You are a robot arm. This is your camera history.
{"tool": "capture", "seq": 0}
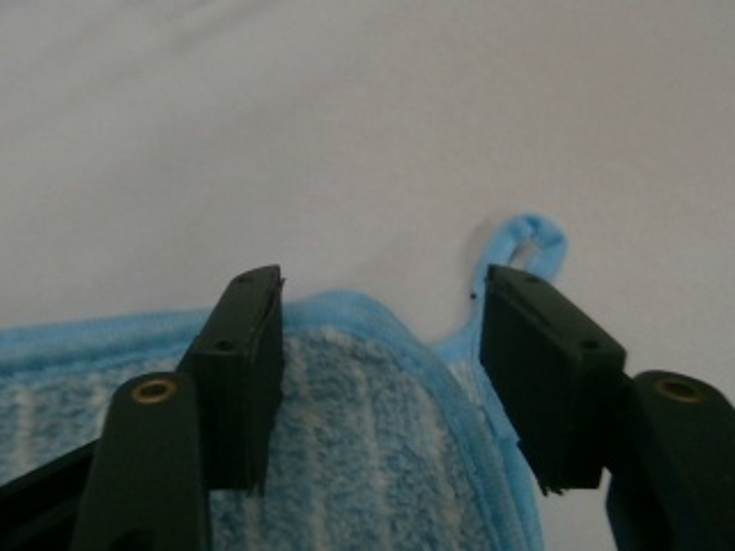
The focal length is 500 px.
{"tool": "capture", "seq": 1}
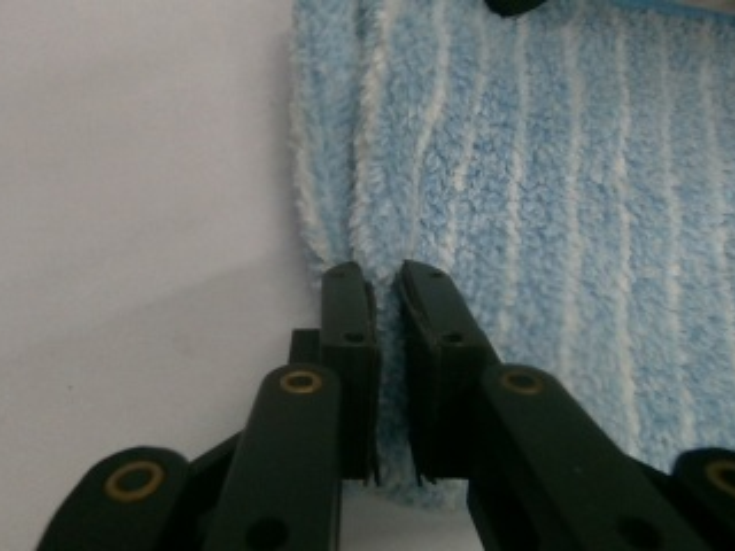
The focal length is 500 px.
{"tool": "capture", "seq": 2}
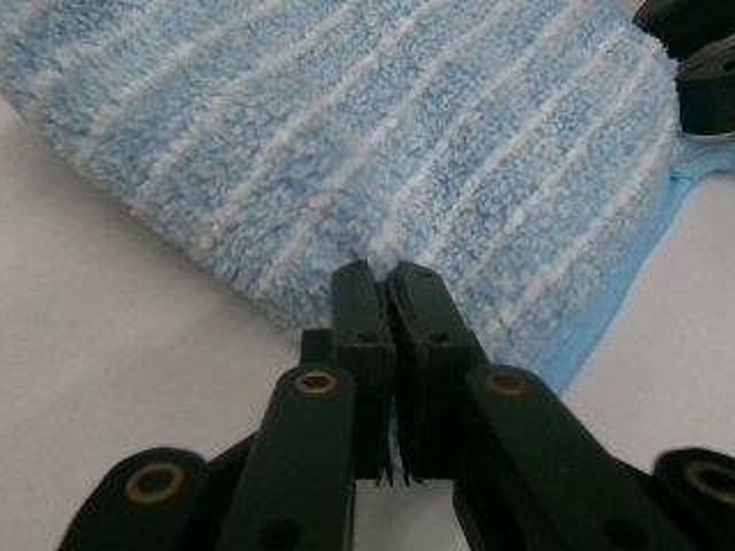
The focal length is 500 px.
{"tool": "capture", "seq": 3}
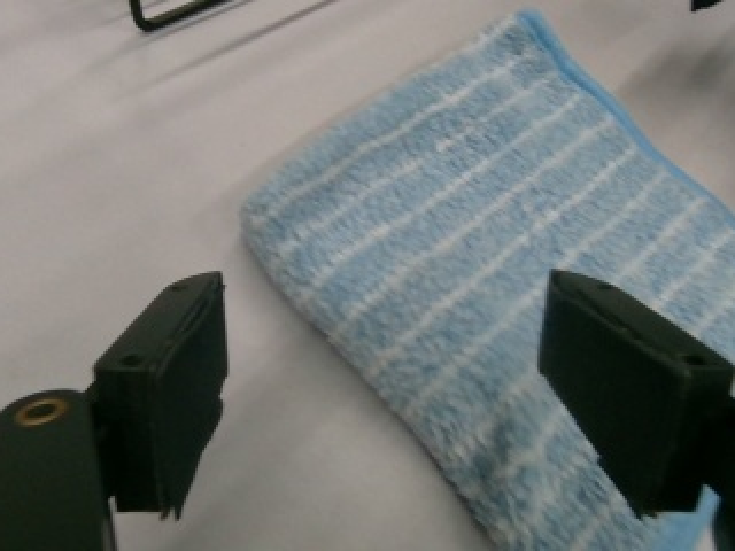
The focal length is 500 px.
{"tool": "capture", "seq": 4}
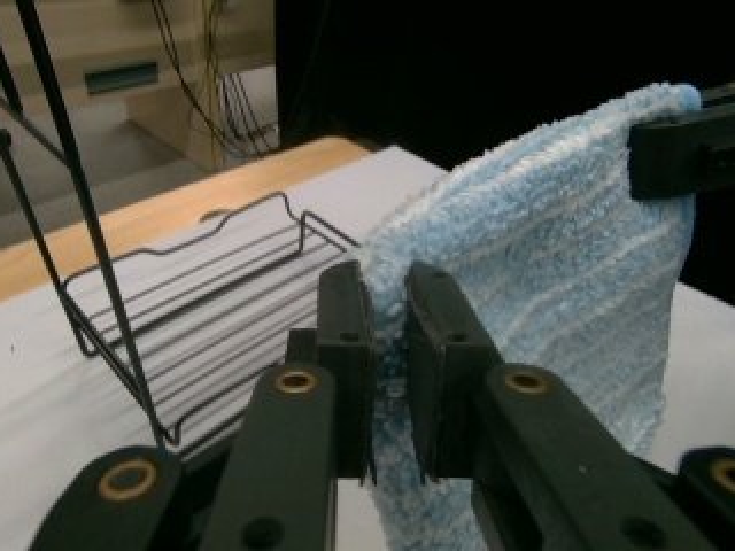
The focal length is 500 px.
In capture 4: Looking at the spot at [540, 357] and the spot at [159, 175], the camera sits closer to the spot at [540, 357].
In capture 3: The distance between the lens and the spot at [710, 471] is 7.5 cm.
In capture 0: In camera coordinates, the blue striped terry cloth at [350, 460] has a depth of 10.8 cm.
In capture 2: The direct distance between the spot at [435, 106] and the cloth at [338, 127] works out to 2.2 cm.
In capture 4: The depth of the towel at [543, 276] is 14.8 cm.
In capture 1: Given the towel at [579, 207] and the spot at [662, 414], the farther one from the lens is the towel at [579, 207].
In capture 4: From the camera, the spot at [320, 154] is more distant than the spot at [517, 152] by 50.3 cm.
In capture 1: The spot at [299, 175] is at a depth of 10.8 cm.
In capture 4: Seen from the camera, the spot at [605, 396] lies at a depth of 17.9 cm.
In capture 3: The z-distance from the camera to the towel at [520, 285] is 15.9 cm.
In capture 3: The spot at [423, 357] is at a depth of 14.5 cm.
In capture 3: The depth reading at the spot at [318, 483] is 13.3 cm.
